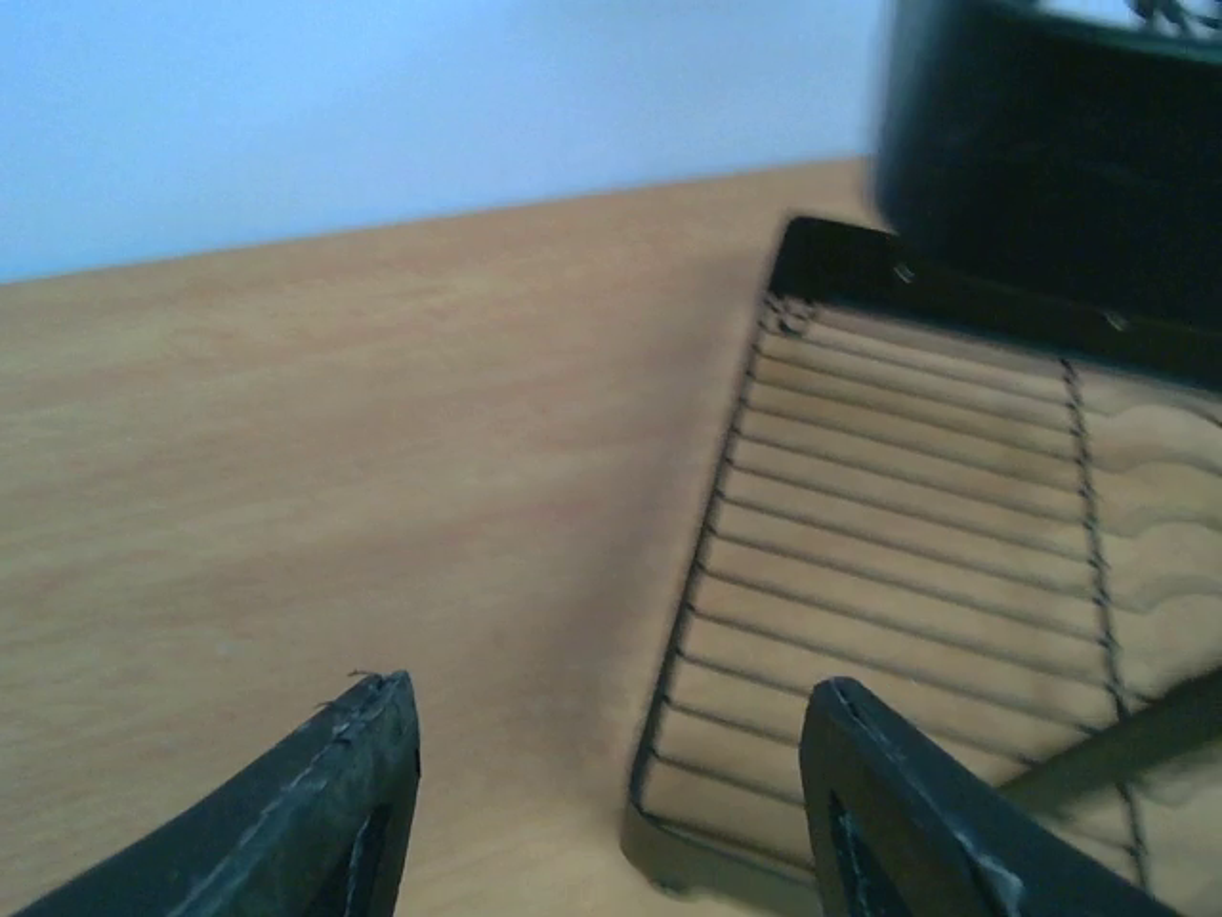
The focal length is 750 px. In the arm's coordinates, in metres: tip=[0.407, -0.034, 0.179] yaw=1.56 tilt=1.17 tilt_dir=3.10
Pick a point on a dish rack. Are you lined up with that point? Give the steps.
Dish rack: at (969, 524)
Spot straight below the gripper: below the picture
Offset right in the picture ~ 0.167 m
Offset up in the picture ~ 0.157 m
Picture right, in the arm's axes = (cos(yaw), sin(yaw)) = (cos(1.56), sin(1.56)) = (0.011, 1.000)
Picture up, in the arm's axes = (-sin(yaw), cos(yaw)) = (-1.000, 0.011)
Move = offset right * picture right + offset up * picture up = 0.167 * (0.011, 1.000) + 0.157 * (-1.000, 0.011) = (-0.155, 0.169) m
Goal = tip + move = (0.407, -0.034) + (-0.155, 0.169) = (0.252, 0.135) m
Length of the move = sqrt((-0.155)**2 + 0.169**2) = 0.229 m
Lined up (within 0.02 m)? 0.229 >= 0.02, so no
